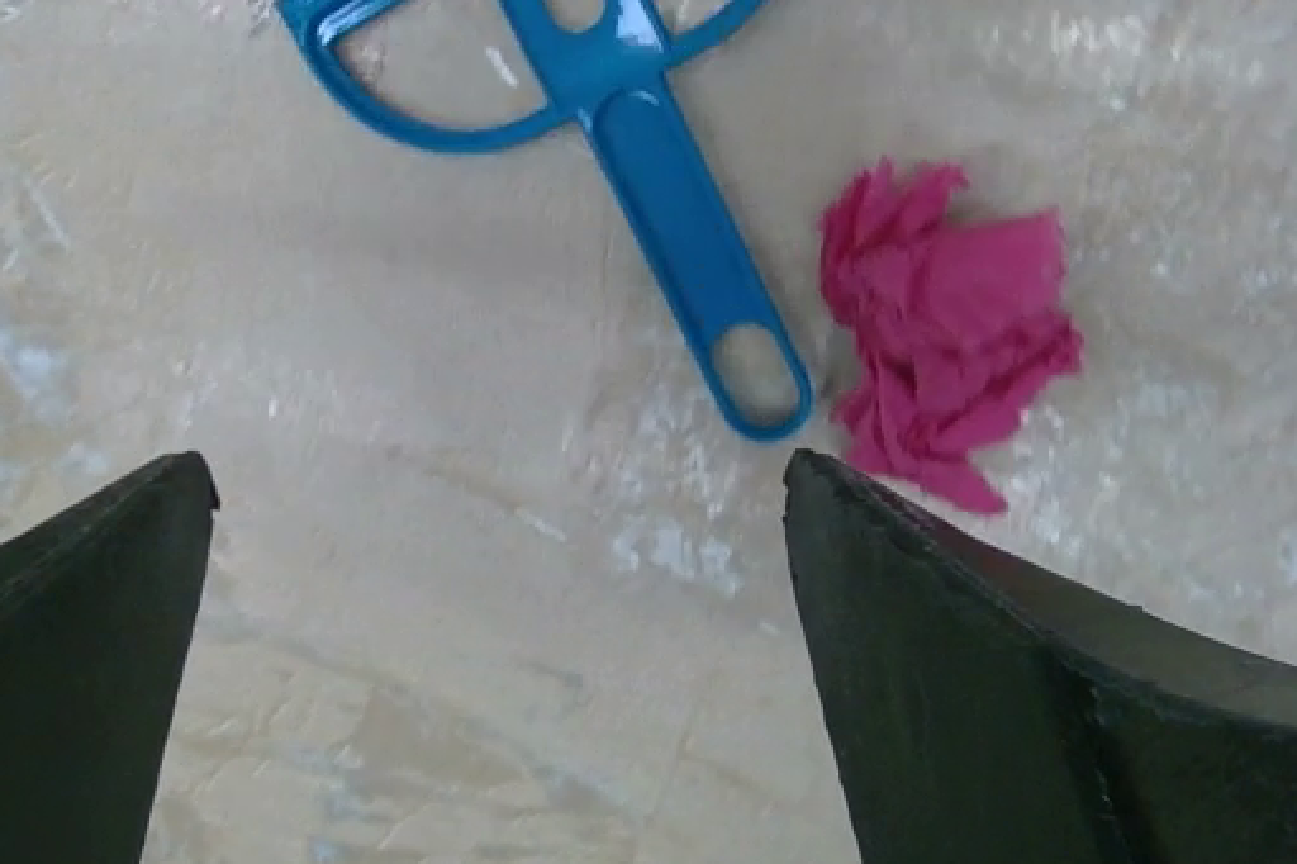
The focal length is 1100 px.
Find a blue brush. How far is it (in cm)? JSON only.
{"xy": [586, 26], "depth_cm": 21.6}
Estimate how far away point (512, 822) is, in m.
0.27
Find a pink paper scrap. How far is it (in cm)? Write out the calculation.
Location: (946, 325)
Opposite edges: (854, 347), (1073, 323)
Size in pixels = √((1073 − 854)² + (347 − 323)²) = 220 px
Real size ≈ 3.8 cm
Depth = focal length × real size ÷ size in pixels = 1100 × 3.8 ÷ 220 = 19.0 cm
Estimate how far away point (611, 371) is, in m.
0.23
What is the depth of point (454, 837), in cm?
27.0
